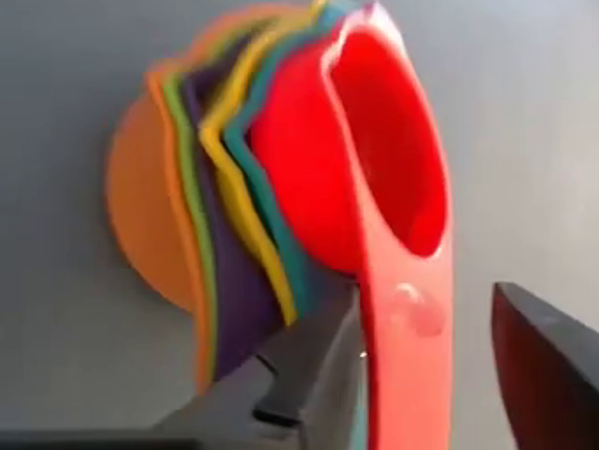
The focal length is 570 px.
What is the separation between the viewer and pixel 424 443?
0.380 feet

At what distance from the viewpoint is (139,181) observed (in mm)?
154

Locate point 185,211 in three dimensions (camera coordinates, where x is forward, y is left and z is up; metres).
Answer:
(0.122, 0.023, 0.003)

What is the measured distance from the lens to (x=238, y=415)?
6.2 centimetres

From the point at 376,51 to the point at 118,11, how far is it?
7.5cm

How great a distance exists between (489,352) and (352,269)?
7.16 inches

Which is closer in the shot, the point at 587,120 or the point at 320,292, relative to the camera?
the point at 320,292

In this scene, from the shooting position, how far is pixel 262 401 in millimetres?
65

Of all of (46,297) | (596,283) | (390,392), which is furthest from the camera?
(596,283)

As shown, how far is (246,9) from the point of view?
0.654 feet

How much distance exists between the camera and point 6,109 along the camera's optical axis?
0.479 feet

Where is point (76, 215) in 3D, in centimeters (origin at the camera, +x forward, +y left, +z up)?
(15.3, 5.5, 0.2)

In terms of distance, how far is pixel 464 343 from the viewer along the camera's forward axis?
25.8 cm

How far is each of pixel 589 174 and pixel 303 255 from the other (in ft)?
1.101

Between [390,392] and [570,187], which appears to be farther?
[570,187]

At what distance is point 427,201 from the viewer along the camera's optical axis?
0.501ft

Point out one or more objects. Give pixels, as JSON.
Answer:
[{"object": "red cup", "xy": [352, 141]}]

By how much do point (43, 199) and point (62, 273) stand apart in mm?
18
